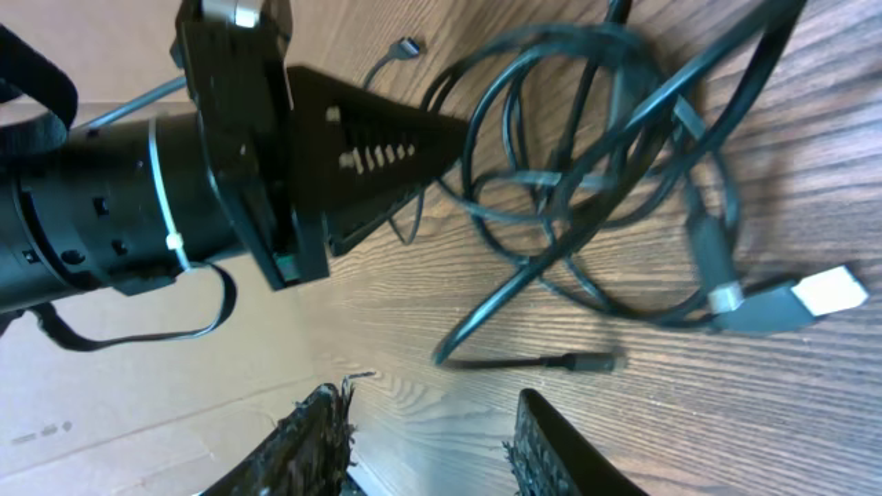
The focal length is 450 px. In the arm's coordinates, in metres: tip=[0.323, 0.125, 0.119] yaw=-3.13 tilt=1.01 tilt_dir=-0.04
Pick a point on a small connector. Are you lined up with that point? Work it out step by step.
Small connector: at (779, 309)
Spot straight below the gripper: (745, 274)
Error right in the picture ~ 0.013 m
Error up in the picture ~ -0.007 m
Picture right, in the arm's axes = (cos(yaw), sin(yaw)) = (cos(-3.13), sin(-3.13)) = (-1.000, -0.012)
Picture up, in the arm's axes = (-sin(yaw), cos(yaw)) = (0.012, -1.000)
Move = error right * picture right + error up * picture up = 0.013 * (-1.000, -0.012) + (-0.007) * (0.012, -1.000) = (-0.013, 0.007) m
Goal = tip + move = (0.323, 0.125) + (-0.013, 0.007) = (0.310, 0.132) m
Length of the move = sqrt((-0.013)**2 + 0.007**2) = 0.015 m
Lined up (within 0.02 m)? 0.015 < 0.02, so yes
